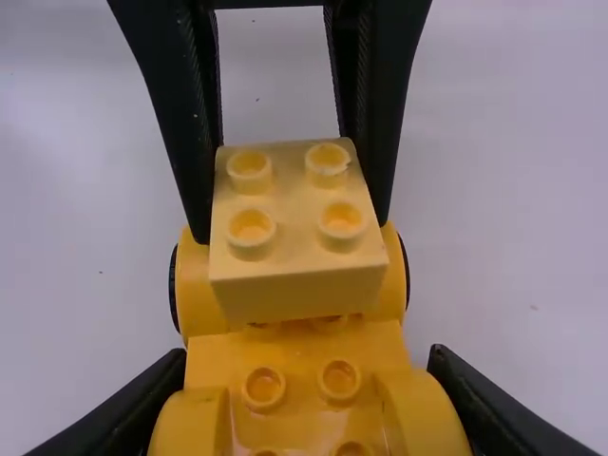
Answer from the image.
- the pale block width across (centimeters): 3
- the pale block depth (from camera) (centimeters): 7
